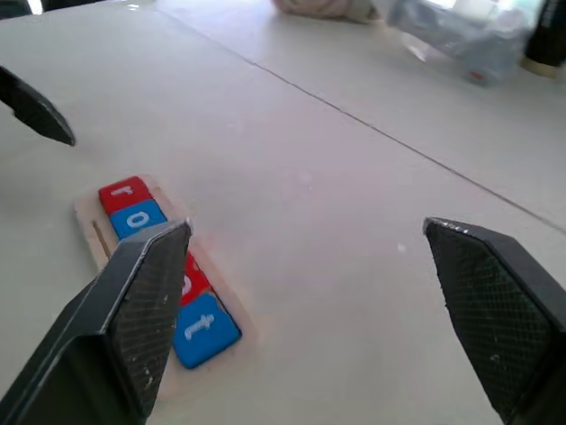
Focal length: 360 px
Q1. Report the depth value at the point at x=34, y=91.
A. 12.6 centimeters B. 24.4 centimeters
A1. B. 24.4 centimeters

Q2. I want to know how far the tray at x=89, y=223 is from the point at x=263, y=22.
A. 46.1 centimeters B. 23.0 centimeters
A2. A. 46.1 centimeters

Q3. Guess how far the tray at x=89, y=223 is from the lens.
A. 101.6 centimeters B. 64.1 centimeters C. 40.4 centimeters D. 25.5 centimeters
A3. D. 25.5 centimeters

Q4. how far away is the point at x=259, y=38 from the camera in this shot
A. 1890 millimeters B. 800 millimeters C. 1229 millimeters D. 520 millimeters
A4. D. 520 millimeters

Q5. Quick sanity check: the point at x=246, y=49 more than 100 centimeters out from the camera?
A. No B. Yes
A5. A. No

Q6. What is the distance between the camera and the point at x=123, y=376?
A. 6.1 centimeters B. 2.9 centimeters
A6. A. 6.1 centimeters

